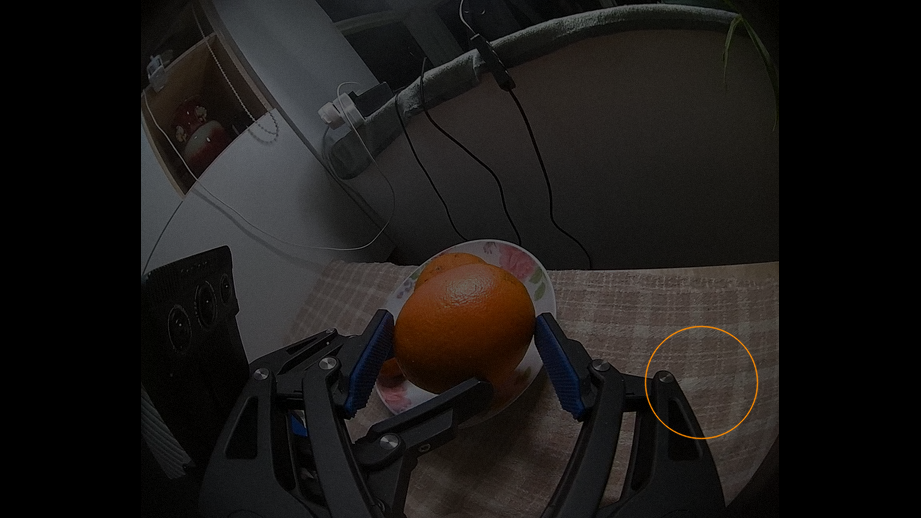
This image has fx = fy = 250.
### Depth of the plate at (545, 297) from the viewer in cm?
16.6

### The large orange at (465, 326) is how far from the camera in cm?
9.3

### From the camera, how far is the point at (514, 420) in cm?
14.2

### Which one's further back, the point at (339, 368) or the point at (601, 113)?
point at (601, 113)

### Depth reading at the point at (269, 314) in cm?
40.5

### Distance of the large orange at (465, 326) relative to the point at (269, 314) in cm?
53.7

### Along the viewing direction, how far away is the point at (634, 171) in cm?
21.8

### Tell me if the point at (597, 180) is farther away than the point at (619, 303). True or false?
true

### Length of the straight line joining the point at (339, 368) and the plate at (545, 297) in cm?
14.1

